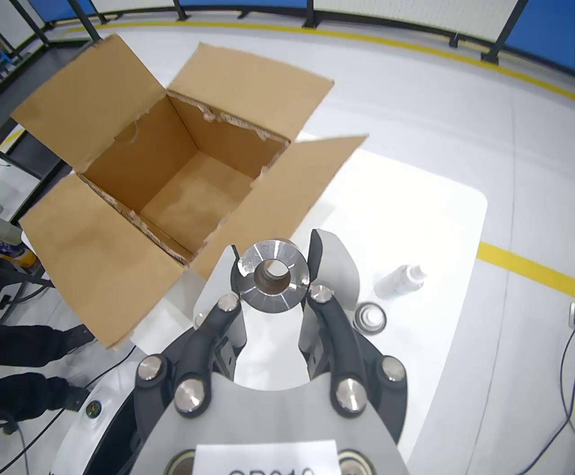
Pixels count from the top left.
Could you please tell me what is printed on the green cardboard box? The cardboard box is actually brown, not green, and no printing is visible on it.
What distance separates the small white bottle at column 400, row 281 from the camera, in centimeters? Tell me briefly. 29.2cm or so.
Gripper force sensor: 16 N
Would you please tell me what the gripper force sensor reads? The gripper force sensor reads 16 N.
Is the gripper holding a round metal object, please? Yes, it is.
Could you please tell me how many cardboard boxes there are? There is one cardboard box.
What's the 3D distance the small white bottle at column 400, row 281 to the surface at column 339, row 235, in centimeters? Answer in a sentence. It comes to 15.2cm.
